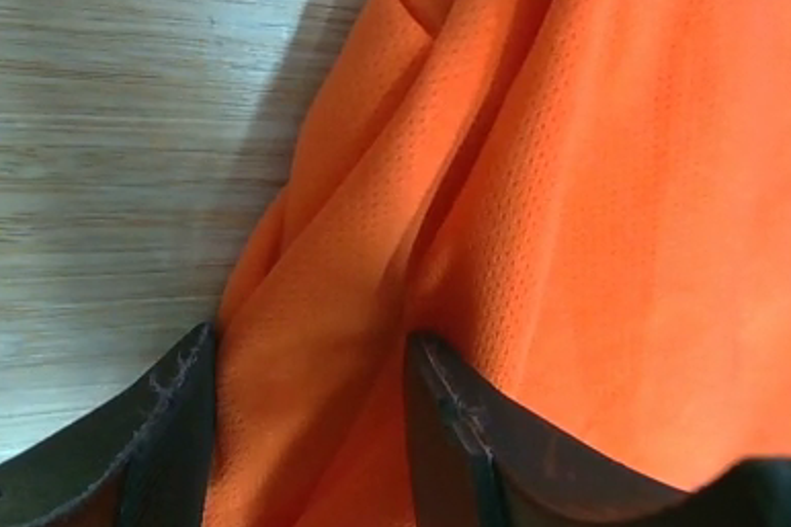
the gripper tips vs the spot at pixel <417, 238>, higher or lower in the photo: lower
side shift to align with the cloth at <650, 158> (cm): right 6
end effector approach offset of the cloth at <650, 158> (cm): 2
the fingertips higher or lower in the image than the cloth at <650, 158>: lower
